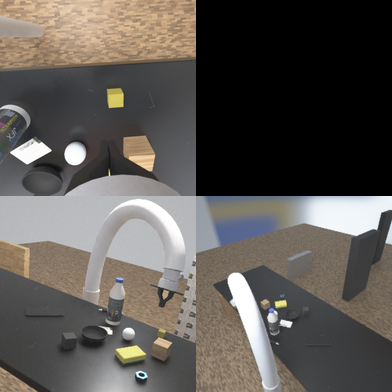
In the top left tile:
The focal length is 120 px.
(1) How far off is the point at (192, 6) from whoever took this picture? Roughly is fine.
Solution: approx. 93 cm
(2) How far away does the ball at (75, 153) sit from the point where this was shot? Roughly is fine.
Solution: approx. 25 cm
(3) Can you tell how far the cube at (115, 98) is from the camera? Roughly is fine.
Solution: approx. 21 cm
(4) Is distance camera to the bowl at (42, 181) smaller than 20 cm?
Solution: nope
(5) Depth reading at the card at (31, 151)? Roughly is fine.
Solution: approx. 30 cm
(6) Does the point at (183, 58) lie farther from the camera than the point at (58, 163)?
Solution: nope
(7) What is the distance between the camera and the point at (58, 150)? Roughly is fine.
Solution: approx. 30 cm
